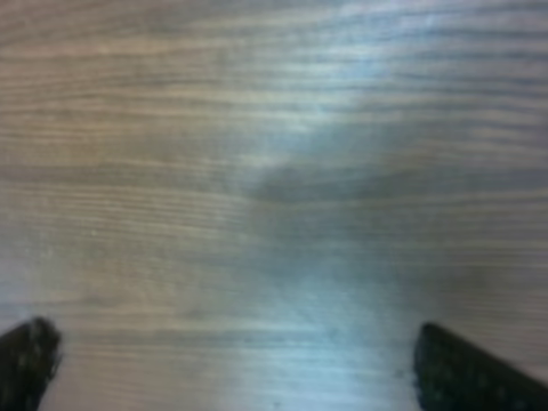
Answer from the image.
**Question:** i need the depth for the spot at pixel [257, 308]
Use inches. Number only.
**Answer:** 9

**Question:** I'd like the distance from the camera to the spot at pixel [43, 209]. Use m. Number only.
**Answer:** 0.24

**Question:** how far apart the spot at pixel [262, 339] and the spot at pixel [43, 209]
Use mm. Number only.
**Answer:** 168

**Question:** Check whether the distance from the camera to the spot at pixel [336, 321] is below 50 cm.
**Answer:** yep

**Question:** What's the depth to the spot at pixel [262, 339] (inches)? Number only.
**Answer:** 9

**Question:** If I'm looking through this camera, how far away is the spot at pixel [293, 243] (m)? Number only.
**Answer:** 0.20

